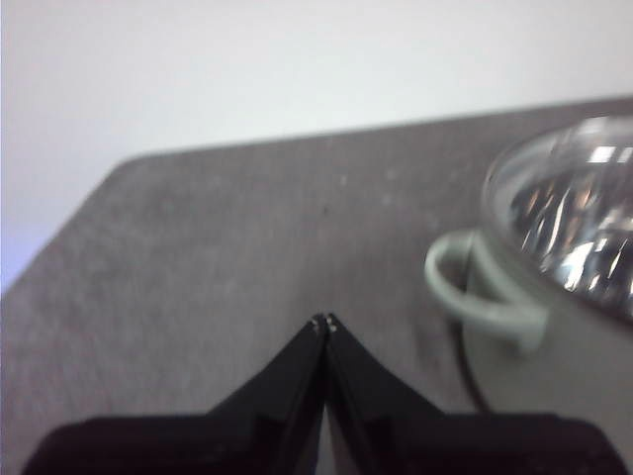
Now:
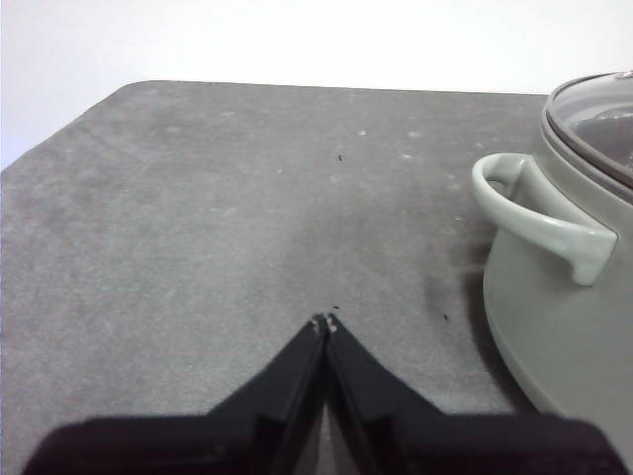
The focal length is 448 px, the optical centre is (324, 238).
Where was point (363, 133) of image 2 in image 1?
[344, 180]
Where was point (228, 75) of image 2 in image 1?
[212, 140]
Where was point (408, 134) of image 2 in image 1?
[386, 175]
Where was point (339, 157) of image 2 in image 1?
[325, 210]
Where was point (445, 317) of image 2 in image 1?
[436, 362]
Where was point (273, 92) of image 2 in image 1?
[256, 150]
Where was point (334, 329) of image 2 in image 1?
on the gripper
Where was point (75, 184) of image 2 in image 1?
[87, 278]
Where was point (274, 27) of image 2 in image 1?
[248, 91]
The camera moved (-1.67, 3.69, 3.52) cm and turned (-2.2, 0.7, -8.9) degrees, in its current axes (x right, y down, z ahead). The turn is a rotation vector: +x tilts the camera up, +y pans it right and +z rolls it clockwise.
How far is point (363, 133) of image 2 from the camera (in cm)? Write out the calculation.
Same point in image 1: (344, 180)
Lens distortion: small
Without the rotation = (344, 180) rotated by (2.2, -0.7, 8.9) degrees = (349, 166)
Disparity in y = 166 - 133 = 33 px
Pixels from centre = 166 - 238 = -72 px
Depth = (focal length · move down - pixels from centre · move ahead) / disparity = (448 · 3.69 - (-72) · 3.52) / 33 = (1653.12 - (-253.44)) / 33 = 1906.56 / 33 = 57.8 cm
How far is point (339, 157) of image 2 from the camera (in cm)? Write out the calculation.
Same point in image 1: (325, 210)
Lens distortion: small
Without the rotation = (325, 210) rotated by (2.2, -0.7, 8.9) degrees = (325, 193)
Disparity in y = 193 - 157 = 36 px
Pixels from centre = 193 - 238 = -45 px
Depth = (focal length · move down - pixels from centre · move ahead) / disparity = (448 · 3.69 - (-45) · 3.52) / 36 = (1653.12 - (-158.4)) / 36 = 1811.52 / 36 = 50.3 cm
